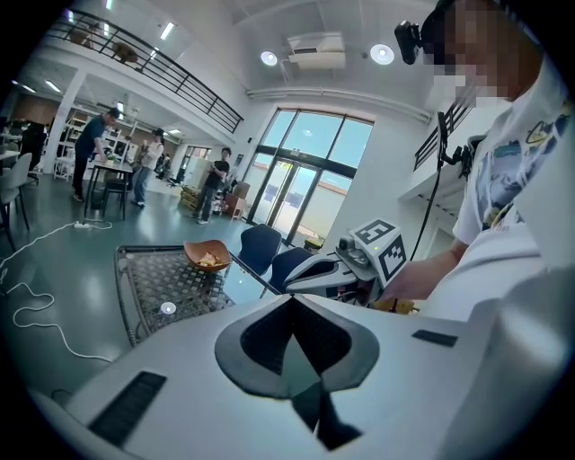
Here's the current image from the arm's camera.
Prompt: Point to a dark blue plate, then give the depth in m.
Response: This image doesn't seem to have a dark blue plate in it.

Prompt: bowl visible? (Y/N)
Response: Y

